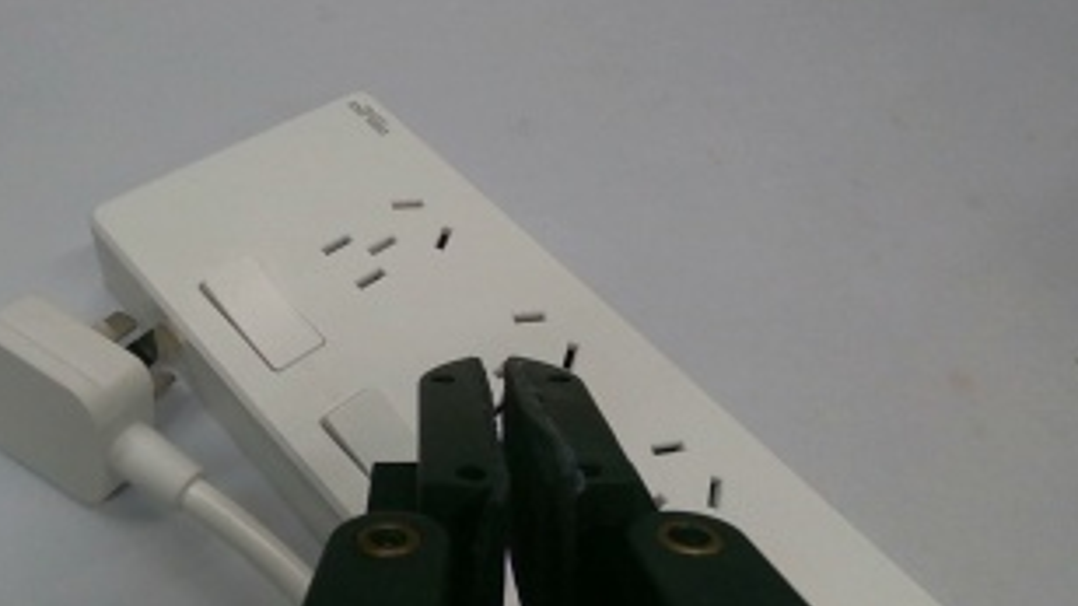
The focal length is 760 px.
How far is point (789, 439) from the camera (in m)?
0.203
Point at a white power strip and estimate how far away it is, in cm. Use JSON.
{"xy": [330, 267], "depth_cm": 17.7}
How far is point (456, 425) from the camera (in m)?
0.090
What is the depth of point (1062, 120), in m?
0.310
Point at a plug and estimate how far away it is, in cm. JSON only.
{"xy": [61, 394], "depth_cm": 14.1}
